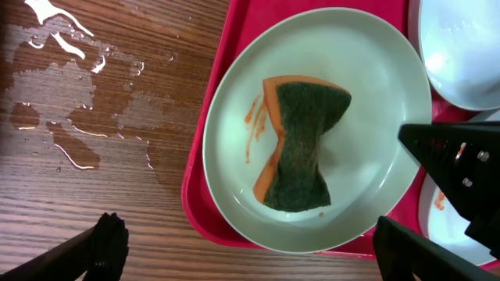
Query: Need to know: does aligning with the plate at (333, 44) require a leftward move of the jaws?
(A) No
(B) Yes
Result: (A)
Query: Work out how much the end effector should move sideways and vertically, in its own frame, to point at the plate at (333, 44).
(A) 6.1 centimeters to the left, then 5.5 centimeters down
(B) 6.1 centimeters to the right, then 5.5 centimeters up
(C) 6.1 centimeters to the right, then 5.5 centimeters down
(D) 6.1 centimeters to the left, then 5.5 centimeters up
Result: (B)
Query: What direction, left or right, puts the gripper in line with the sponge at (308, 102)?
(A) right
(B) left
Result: (A)
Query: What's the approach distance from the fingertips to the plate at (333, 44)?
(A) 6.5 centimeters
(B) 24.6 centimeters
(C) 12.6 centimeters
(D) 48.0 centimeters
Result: (C)
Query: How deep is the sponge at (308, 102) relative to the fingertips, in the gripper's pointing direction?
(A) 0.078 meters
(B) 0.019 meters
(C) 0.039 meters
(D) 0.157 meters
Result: (A)
